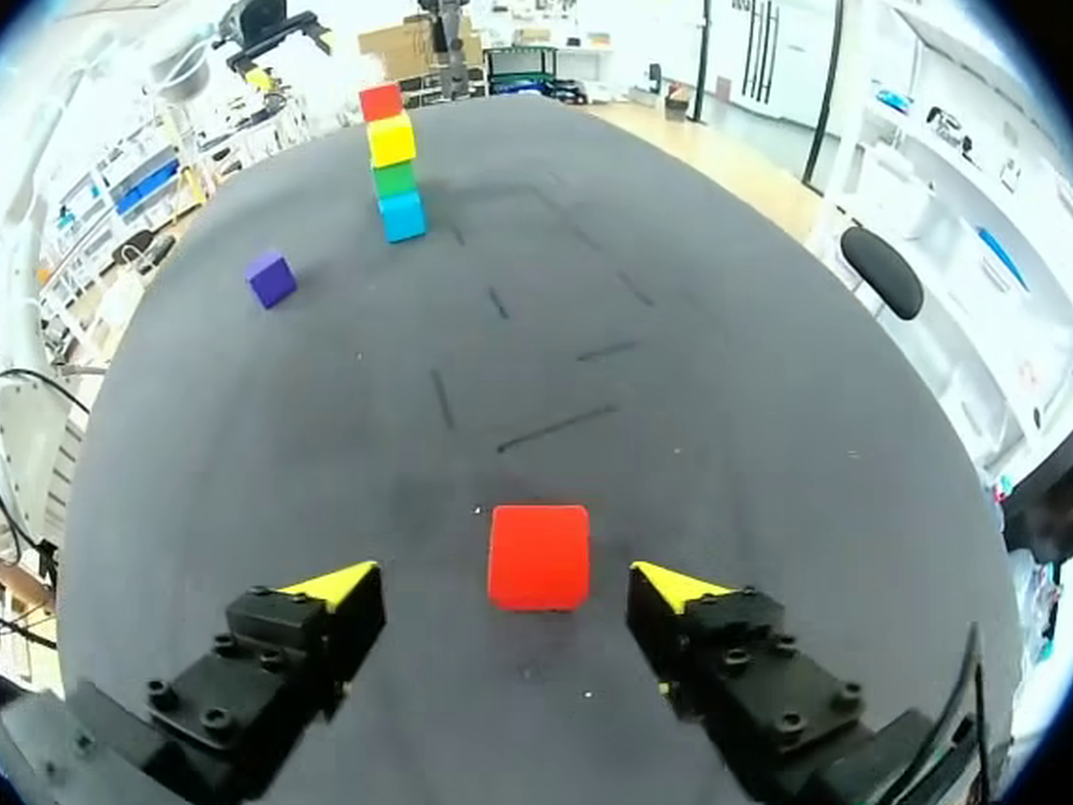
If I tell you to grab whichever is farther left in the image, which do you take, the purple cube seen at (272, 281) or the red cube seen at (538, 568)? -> the purple cube
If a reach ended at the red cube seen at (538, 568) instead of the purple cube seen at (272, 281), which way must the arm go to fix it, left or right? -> left
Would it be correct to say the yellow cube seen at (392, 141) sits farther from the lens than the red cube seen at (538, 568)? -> yes
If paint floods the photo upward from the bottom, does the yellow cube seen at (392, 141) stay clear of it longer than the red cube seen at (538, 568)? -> yes
